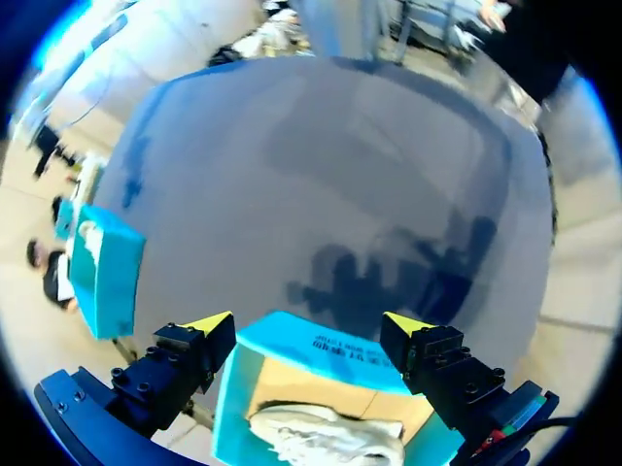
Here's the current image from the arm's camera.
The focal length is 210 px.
Estimate the distance between the camera and the spot at pixel (215, 306). approximately 35.0 cm
Looking from the camera, how much further away is the spot at pixel (214, 257) than the spot at pixel (401, 219)? approximately 5.3 cm
How far is the spot at pixel (404, 326) from where the picture was taken? approximately 8.6 cm
What's the distance to the spot at pixel (286, 128) from the camera position? approximately 38.2 cm
Which is the closer of the two, the spot at pixel (356, 309) or the spot at pixel (238, 180)? the spot at pixel (356, 309)
Measure how far the spot at pixel (214, 257) and the spot at pixel (404, 326) are from each other. approximately 36.2 cm
